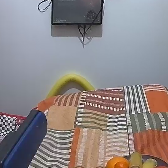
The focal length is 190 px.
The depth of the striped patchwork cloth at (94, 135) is 0.66 meters.
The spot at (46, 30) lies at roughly 1.47 meters from the camera.
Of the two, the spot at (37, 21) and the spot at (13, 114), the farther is the spot at (13, 114).
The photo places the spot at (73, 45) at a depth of 1.51 meters.
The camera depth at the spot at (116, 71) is 1.58 meters.
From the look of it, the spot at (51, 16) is 1.37 meters from the camera.
